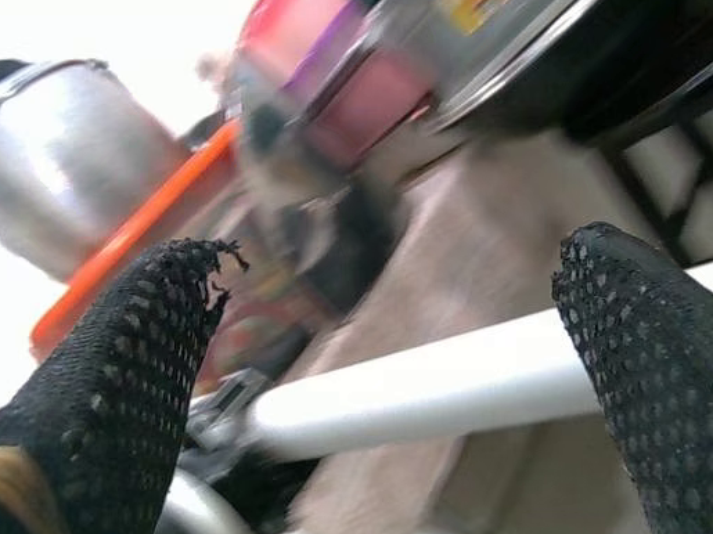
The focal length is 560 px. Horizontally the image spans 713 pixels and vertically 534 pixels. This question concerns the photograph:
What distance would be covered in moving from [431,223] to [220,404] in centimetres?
56.1

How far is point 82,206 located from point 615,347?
2.408ft

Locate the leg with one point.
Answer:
(450, 378)

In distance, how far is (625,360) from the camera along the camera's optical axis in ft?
0.26

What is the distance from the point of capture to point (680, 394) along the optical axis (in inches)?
2.73

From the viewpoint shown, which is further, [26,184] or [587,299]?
[26,184]

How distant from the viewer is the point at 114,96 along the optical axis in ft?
2.50

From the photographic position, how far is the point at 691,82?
483mm

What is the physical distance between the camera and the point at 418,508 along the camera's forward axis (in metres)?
0.72

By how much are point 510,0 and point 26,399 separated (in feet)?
1.94

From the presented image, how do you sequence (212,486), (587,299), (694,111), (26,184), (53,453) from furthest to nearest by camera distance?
(26,184)
(694,111)
(212,486)
(587,299)
(53,453)

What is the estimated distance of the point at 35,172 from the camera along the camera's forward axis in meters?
0.68

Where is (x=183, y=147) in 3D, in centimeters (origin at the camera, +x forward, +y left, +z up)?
(83.0, 26.1, 18.1)

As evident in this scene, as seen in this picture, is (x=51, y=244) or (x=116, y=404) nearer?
(x=116, y=404)

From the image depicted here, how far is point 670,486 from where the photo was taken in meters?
0.07

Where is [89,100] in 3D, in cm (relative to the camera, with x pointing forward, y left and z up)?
(72.9, 35.7, 22.3)

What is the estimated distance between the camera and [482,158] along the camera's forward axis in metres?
0.85

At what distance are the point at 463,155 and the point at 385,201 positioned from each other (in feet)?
0.44
